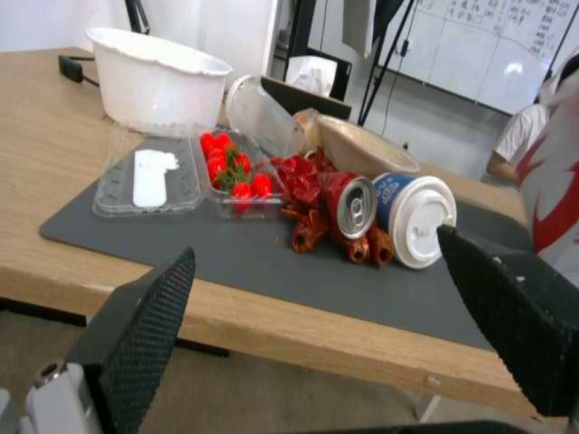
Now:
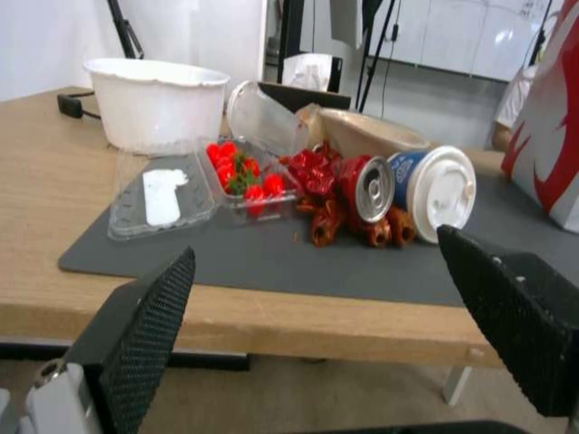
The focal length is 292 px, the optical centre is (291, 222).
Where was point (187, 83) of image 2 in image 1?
[188, 69]
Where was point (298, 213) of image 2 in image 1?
[283, 216]
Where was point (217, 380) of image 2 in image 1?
[195, 361]
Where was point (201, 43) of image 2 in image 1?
[208, 27]
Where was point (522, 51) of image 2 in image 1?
[529, 88]
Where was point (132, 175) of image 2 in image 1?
[125, 151]
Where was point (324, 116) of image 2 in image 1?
[321, 123]
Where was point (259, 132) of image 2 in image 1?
[255, 128]
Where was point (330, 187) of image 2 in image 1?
[315, 197]
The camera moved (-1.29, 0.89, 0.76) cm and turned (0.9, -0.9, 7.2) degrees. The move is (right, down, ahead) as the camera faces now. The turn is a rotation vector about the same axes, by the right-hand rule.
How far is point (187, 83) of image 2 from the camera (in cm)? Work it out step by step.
Match in image 1: (188, 69)
Lens distortion: small, but non-square pixels can throw off triangulation
Depth by eye ≈ 39.2 cm
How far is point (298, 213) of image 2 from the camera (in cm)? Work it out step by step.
Match in image 1: (283, 216)
Lens distortion: small
With the camera's turn undone = (283, 216) rotated by (-0.9, 0.9, -7.2) degrees = (287, 221)
Parallax in x = 287 - 298 = -11 px
Pixels from centre = 287 - 291 = -4 px
Depth = (focal length · move right - pixels from centre · move ahead) / parallax = (292 · (-1.29) - (-4) · 0.76) / (-11) = (-376.68 - (-3.04)) / (-11) = -373.64 / (-11) = 34.0 cm
